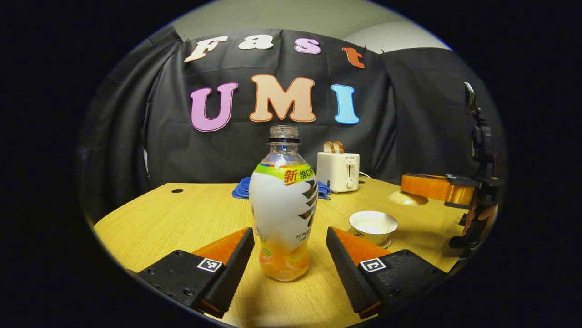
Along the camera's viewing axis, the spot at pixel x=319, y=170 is 0.625 metres out.
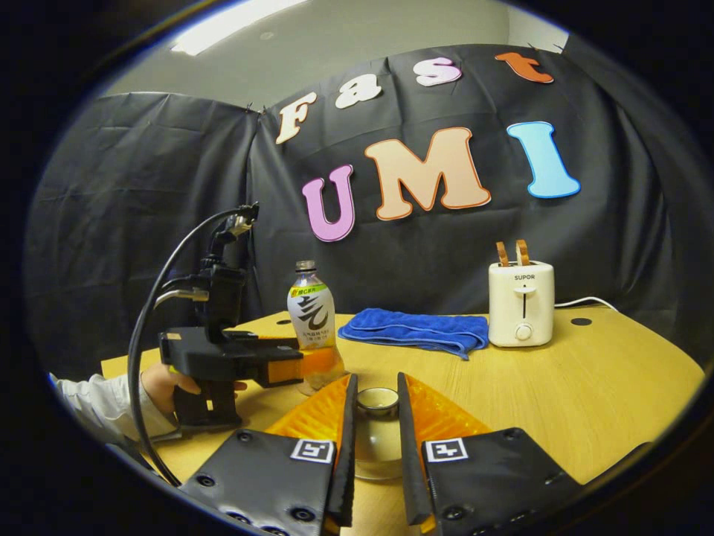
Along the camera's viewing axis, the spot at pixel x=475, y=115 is 0.599 metres out.
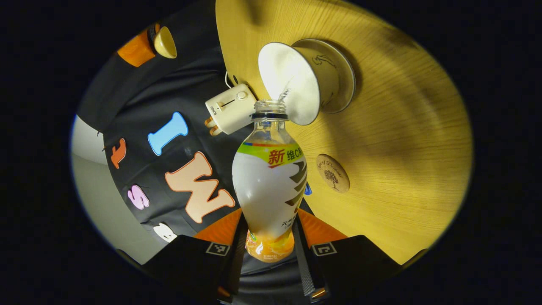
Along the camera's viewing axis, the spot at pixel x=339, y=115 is 0.133 metres out.
